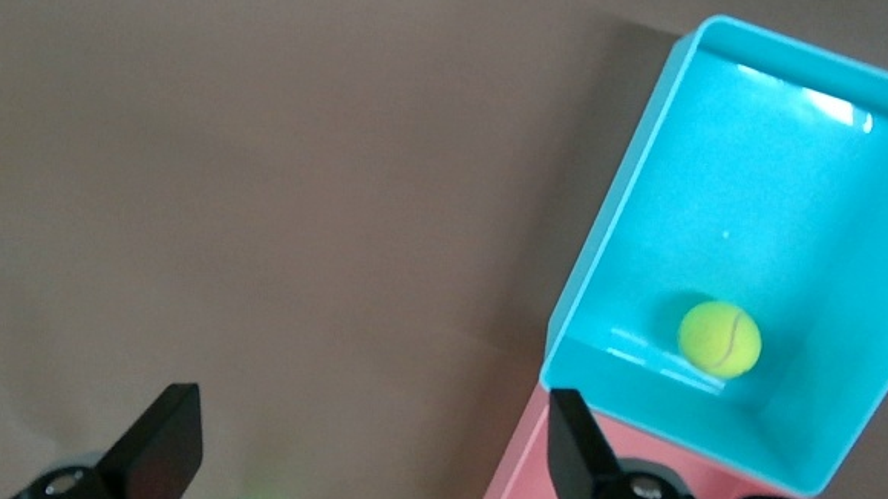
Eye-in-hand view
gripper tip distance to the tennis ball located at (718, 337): 17 inches
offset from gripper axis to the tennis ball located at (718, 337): right: 11 inches, down: 4 inches
